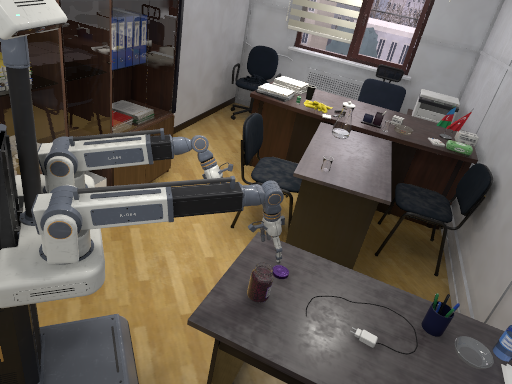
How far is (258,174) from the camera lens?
2.940 m

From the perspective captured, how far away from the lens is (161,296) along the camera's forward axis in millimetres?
2379

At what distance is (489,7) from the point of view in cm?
422.9

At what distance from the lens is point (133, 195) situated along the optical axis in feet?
3.733

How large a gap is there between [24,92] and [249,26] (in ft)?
15.342

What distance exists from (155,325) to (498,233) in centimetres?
211.5

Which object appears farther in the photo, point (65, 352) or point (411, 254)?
point (411, 254)

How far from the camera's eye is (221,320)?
1.350 m

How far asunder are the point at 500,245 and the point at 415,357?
136.0 centimetres

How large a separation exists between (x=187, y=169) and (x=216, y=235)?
1.039 m

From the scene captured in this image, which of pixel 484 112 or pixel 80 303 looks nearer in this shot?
pixel 80 303

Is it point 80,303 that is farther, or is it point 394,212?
point 394,212

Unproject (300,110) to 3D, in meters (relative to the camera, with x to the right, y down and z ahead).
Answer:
(0.398, -0.729, 3.537)

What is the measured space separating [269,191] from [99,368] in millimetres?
1090

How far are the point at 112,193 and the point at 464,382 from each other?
1.276m

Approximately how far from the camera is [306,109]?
355.6 centimetres

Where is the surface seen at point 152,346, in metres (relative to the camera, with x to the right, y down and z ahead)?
(-0.543, 0.811, 2.075)

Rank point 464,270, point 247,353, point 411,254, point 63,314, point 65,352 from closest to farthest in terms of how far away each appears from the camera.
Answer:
point 247,353 → point 65,352 → point 63,314 → point 464,270 → point 411,254

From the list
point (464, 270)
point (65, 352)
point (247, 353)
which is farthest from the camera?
point (464, 270)

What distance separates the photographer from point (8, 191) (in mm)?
1145

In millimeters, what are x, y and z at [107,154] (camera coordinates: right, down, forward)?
(-514, -130, 1370)

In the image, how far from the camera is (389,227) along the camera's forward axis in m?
3.531

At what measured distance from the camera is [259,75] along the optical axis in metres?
5.259
